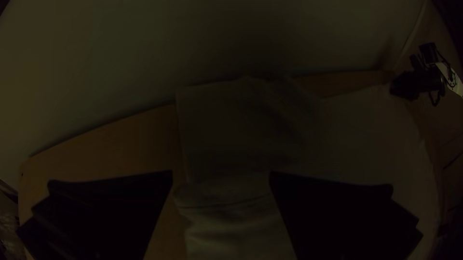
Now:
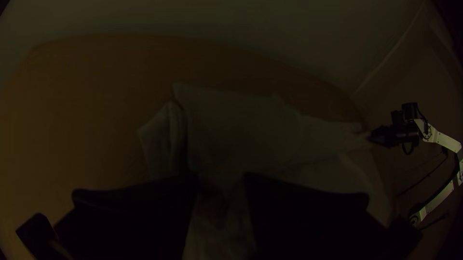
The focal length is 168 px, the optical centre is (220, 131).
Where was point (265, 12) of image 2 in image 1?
[307, 7]
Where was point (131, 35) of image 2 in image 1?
[112, 128]
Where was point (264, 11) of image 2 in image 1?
[306, 7]
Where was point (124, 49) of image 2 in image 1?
[111, 172]
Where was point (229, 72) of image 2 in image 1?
[288, 160]
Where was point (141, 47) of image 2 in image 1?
[132, 161]
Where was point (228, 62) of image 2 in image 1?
[281, 129]
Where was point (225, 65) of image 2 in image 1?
[278, 141]
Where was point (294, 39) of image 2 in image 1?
[346, 34]
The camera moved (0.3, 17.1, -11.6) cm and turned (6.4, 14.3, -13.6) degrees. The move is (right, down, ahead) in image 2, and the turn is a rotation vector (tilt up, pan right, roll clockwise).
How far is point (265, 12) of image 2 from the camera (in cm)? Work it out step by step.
Match in image 1: (307, 7)
Lens distortion: too large to triangulate
Depth by eye ≈ 32.5 cm
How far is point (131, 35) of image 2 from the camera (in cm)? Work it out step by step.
Match in image 1: (112, 128)
Lens distortion: too large to triangulate
Depth by eye ≈ 25.9 cm
